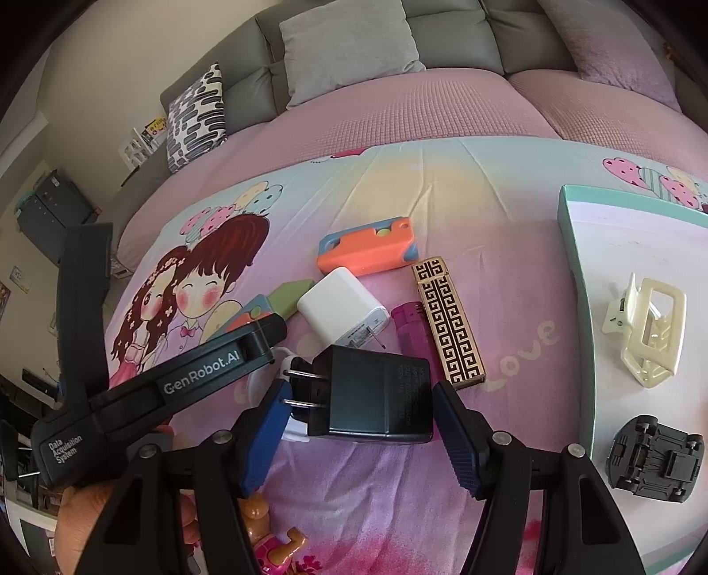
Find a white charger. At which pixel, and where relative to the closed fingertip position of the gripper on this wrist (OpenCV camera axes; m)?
(341, 305), offset (-0.011, -0.040, 0.029)

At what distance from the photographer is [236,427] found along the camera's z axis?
7.8cm

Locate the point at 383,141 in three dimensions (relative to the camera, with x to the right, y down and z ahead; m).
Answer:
(0.034, -0.234, 0.319)

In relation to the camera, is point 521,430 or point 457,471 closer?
point 457,471

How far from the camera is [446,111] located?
12.08 inches

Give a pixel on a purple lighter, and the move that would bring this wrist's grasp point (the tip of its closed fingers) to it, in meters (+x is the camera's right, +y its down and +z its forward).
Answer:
(409, 327), offset (0.027, -0.028, 0.021)

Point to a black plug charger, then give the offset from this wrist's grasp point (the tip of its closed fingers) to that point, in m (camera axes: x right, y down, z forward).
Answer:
[372, 398], offset (0.004, -0.003, -0.028)

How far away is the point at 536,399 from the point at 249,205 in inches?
14.13

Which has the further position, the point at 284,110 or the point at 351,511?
the point at 284,110

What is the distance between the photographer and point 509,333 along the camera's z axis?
0.134 metres

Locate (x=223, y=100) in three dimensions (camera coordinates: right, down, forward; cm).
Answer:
(-53.8, -84.3, 73.6)

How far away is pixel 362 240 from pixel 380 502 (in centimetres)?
16.2

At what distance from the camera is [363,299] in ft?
0.512

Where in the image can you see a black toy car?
[655,460]

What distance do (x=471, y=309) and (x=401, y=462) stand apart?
94mm

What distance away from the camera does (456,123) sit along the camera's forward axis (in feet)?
0.943

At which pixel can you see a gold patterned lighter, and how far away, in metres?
(447,327), 0.138 metres

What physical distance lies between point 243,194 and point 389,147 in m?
0.220

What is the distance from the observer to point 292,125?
1.583 ft

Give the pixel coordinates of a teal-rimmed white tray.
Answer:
[571, 248]

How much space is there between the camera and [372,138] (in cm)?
33.1

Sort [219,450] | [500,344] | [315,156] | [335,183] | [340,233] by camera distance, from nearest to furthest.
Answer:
[219,450]
[500,344]
[340,233]
[335,183]
[315,156]

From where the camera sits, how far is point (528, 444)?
10.3 centimetres
